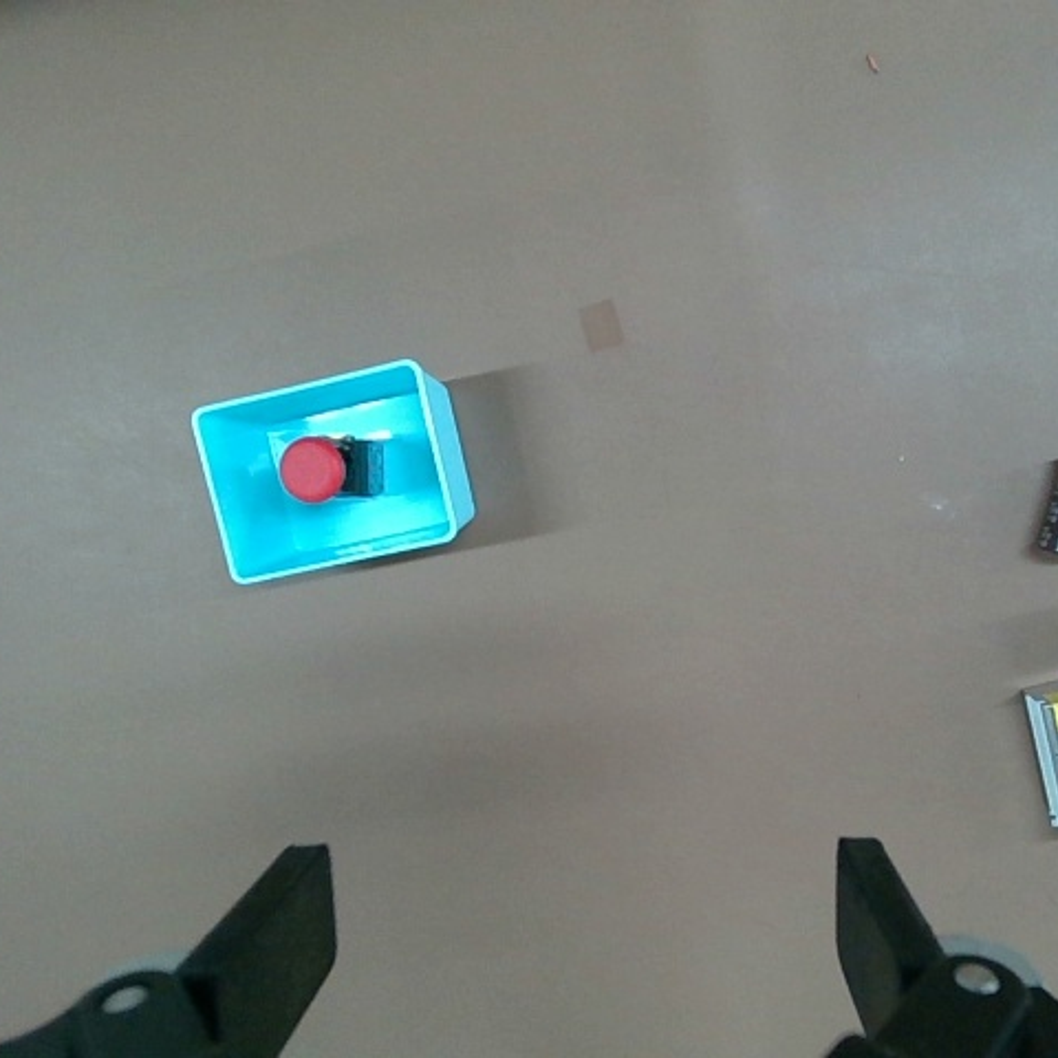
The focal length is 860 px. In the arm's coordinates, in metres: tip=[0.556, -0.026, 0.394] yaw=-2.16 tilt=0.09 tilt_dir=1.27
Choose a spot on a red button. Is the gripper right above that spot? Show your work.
Red button: pixel (311, 468)
Going straight down, the gripper lands at: (682, 562)
Error right in the image: about -0.210 m
Error up in the image: about 0.069 m
Image right, in the arm's axes = (cos(yaw), sin(yaw)) = (cos(-2.16), sin(-2.16)) = (-0.556, -0.831)
Image up, in the arm's axes = (-sin(yaw), cos(yaw)) = (0.831, -0.556)
Move = error right * image right + error up * image up = -0.210 * (-0.556, -0.831) + 0.069 * (0.831, -0.556) = (0.174, 0.136) m
Target = tip + move = (0.556, -0.026) + (0.174, 0.136) = (0.730, 0.110) m
Distance to move = sqrt(0.174^2 + 0.136^2) = 0.221 m
Lined up (within 0.02 m)? 0.221 >= 0.02, so no
